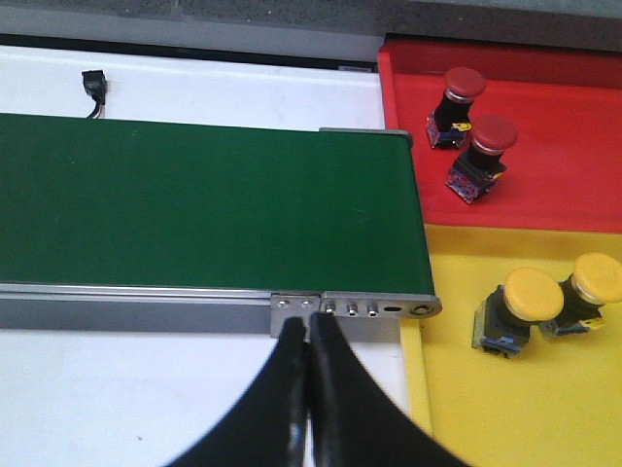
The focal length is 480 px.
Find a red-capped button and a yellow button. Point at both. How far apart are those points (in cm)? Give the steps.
Red-capped button: at (465, 82), depth ≈ 44.1 cm
Yellow button: at (535, 299), depth ≈ 31.0 cm
Difference across the image ≈ 17.8 cm
Depth difference = 44.1 - 31.0 = 13.1 cm
Distance = √(difference across the image² + depth difference²) = √(17.8² + 13.1²) = 22.1 cm
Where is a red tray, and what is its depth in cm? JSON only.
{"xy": [560, 96], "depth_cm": 55.8}
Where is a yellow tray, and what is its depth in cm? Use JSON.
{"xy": [545, 406], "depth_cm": 34.6}
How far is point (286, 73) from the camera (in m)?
0.55
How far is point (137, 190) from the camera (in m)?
0.35
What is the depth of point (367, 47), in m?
0.54
